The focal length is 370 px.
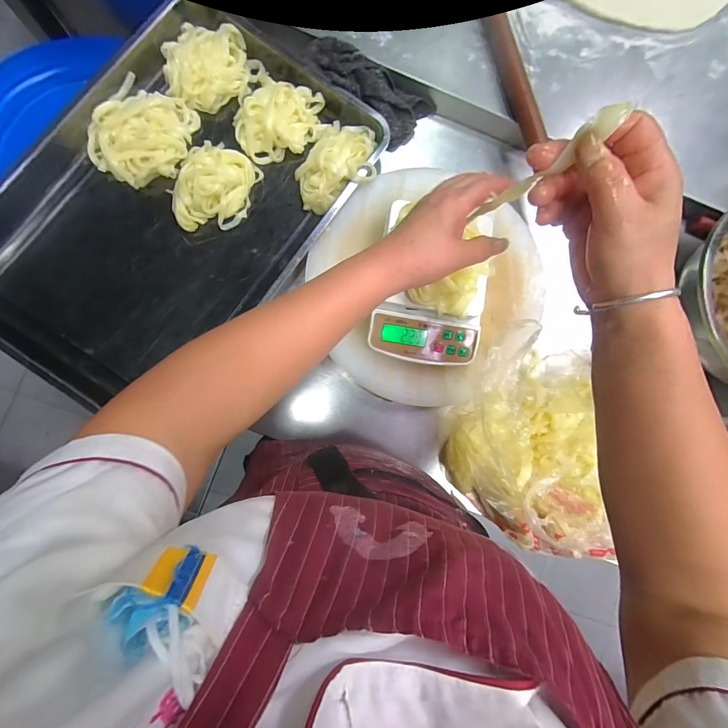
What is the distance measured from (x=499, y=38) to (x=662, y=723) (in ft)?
2.591

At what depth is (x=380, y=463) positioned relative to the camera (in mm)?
412

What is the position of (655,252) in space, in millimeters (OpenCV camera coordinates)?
(182, -69, 229)

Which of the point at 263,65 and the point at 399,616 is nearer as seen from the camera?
the point at 399,616

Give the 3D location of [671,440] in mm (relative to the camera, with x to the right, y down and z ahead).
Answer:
(206, 51, 247)

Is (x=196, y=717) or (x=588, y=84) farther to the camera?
(x=588, y=84)

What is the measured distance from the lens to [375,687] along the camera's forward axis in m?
0.166

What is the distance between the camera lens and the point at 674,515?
0.247 m

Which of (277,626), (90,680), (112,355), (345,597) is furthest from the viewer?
(112,355)

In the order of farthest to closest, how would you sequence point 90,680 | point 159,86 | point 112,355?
1. point 159,86
2. point 112,355
3. point 90,680

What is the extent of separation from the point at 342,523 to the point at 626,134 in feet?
0.993

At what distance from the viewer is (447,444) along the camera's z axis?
0.559 m

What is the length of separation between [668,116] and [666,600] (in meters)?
0.780

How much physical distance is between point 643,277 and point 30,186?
733 millimetres

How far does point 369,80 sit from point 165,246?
15.54 inches

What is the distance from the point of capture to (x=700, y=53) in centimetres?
61.3

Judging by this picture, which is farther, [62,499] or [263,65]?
[263,65]

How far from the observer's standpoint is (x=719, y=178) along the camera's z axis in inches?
25.24

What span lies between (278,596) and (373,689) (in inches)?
2.28

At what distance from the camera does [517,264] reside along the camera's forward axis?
0.555 metres

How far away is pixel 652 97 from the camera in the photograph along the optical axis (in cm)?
62.4

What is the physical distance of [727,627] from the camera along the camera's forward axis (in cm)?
21.9

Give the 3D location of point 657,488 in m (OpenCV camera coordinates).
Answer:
(0.203, 0.086, 0.255)
